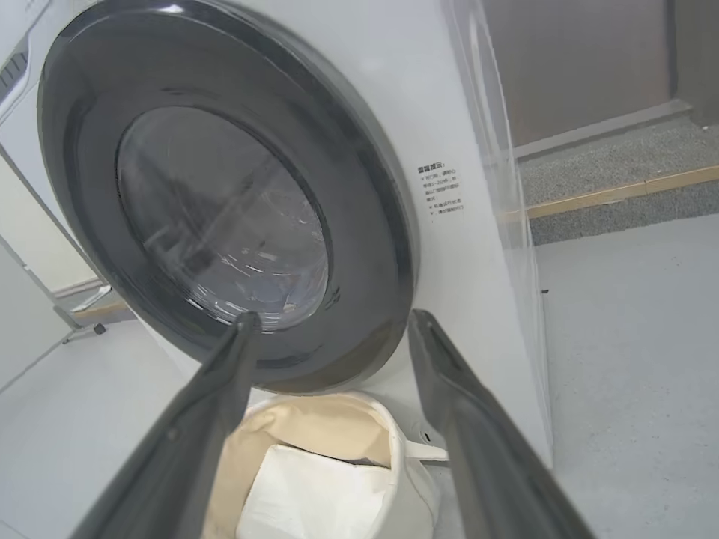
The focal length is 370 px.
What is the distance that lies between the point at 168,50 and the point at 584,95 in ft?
3.79

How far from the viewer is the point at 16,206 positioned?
5.109 feet

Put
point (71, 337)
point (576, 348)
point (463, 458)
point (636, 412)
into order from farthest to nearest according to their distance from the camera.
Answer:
point (71, 337), point (576, 348), point (636, 412), point (463, 458)

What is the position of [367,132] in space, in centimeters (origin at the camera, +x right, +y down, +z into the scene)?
(0.6, -11.0, 29.5)

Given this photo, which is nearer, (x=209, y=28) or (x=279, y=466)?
(x=209, y=28)

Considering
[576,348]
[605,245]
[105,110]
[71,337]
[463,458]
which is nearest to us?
[463,458]

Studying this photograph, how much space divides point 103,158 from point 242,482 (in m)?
0.50

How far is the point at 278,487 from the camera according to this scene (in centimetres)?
55.6

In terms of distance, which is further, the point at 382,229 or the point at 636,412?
the point at 636,412

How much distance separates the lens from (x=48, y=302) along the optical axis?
70.81 inches

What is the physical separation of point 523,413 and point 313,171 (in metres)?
0.38

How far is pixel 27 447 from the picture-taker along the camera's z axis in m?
1.15

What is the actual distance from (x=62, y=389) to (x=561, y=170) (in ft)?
6.63

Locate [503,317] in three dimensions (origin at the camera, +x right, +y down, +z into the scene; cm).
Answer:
(14.7, 4.9, 38.7)

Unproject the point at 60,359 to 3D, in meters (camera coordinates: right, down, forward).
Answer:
(-1.546, 0.468, 1.765)

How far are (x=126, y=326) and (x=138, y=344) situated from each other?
347 mm

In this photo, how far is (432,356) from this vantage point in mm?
86

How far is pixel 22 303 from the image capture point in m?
1.67

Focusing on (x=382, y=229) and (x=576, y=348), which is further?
(x=576, y=348)

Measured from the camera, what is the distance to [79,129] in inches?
15.00

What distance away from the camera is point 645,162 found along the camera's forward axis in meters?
0.92

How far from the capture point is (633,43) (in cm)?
97.5

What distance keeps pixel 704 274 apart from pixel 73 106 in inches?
41.64
